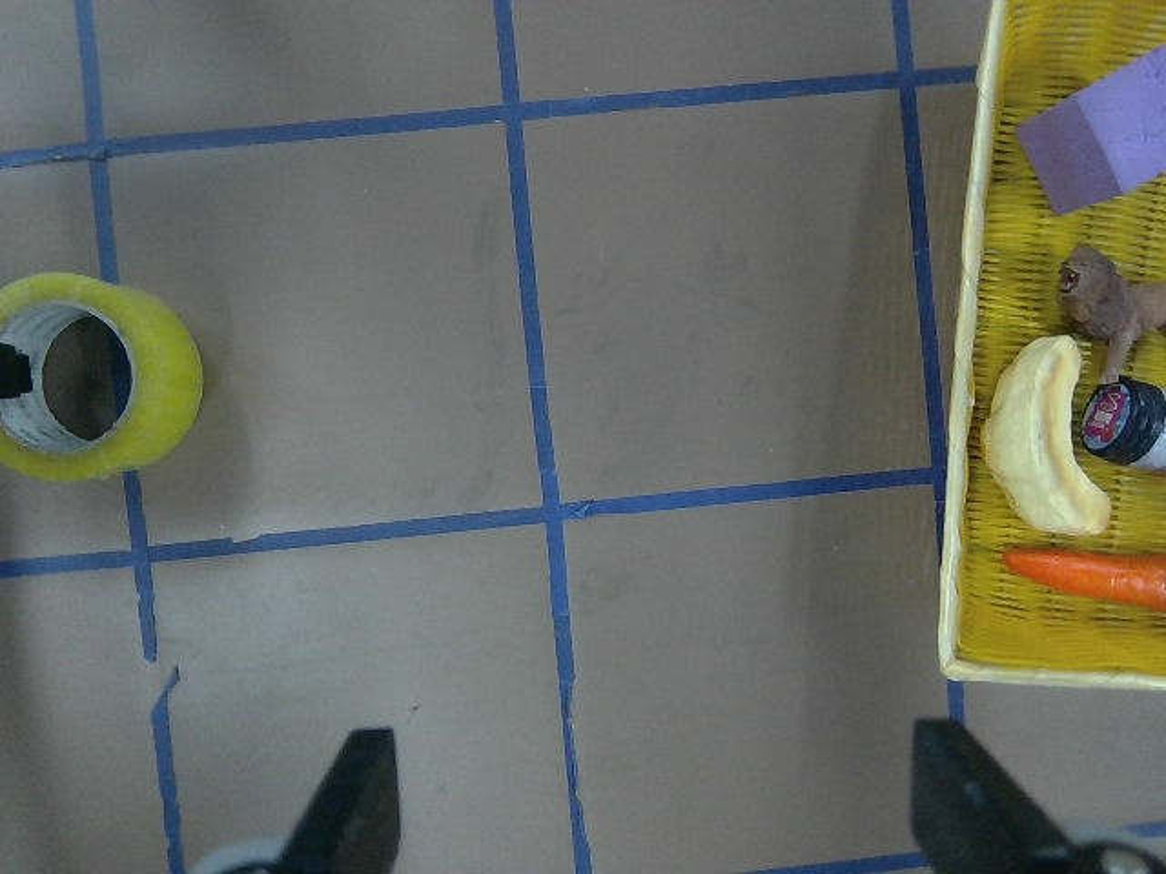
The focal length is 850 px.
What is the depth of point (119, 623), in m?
0.502
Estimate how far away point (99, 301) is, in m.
0.441
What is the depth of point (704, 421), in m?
0.508
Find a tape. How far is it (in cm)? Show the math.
Pixel: (42, 304)
Edges: (101, 281), (101, 477)
Apparent size = 477 − 281 = 196 px
Real size ≈ 10.4 cm
Distance from the camera = focal length × real size ÷ apparent size = 850 × 10.4 ÷ 196 = 45.1 cm
